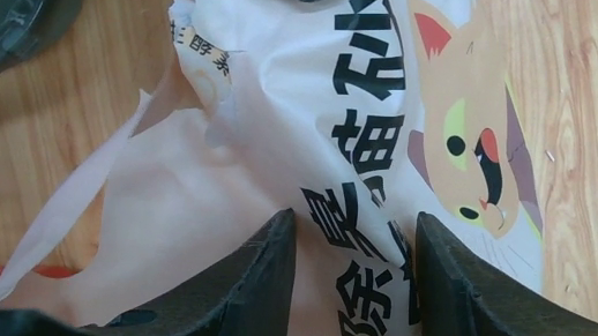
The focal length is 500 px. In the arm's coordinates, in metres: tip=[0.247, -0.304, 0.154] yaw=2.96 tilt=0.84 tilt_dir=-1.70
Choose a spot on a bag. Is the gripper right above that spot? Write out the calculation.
Bag: at (349, 125)
Where the gripper would land: (355, 223)
Error right in the image ≈ 0.000 m
Error up in the image ≈ 0.028 m
Image right, in the arm's axes = (cos(yaw), sin(yaw)) = (cos(2.96), sin(2.96)) = (-0.984, 0.181)
Image up, in the arm's axes = (-sin(yaw), cos(yaw)) = (-0.181, -0.984)
Move = error right × image right + error up × image up = 0.000 × (-0.984, 0.181) + 0.028 × (-0.181, -0.984) = (-0.005, -0.028) m
New position = tip + move = (0.247, -0.304) + (-0.005, -0.028) = (0.242, -0.332) m
Length of the move = √((-0.005)² + (-0.028)²) = 0.028 m
Lined up (within 0.02 m)? 0.028 ≥ 0.02, so no
